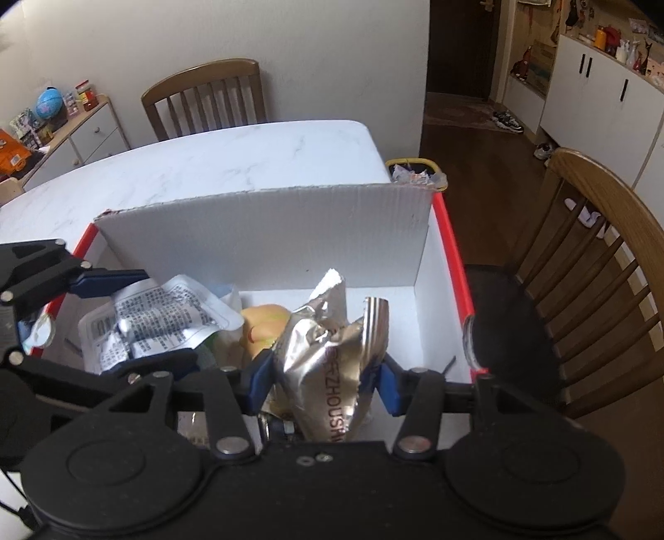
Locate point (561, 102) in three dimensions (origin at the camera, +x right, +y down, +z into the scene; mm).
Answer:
(1583, -1207, 1334)

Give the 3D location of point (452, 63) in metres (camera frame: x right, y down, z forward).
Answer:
(1.114, -1.922, 2.028)

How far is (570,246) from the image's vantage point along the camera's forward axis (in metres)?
1.189

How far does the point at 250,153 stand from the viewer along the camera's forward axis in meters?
0.439

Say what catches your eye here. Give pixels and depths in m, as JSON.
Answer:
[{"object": "silver foil packet", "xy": [332, 365], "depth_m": 0.113}]

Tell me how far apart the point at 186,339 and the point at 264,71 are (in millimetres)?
1105

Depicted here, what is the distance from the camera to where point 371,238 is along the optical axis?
0.226 meters

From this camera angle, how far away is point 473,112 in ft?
6.855

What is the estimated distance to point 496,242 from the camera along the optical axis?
1286mm

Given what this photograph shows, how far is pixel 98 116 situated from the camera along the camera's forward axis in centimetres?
86.3

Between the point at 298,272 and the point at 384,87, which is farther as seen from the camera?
the point at 384,87

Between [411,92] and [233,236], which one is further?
[411,92]

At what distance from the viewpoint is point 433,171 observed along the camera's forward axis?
3.864 ft

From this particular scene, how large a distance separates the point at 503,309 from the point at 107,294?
691mm

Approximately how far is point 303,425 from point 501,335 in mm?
592

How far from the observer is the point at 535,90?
1.588 m

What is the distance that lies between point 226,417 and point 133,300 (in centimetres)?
14.7
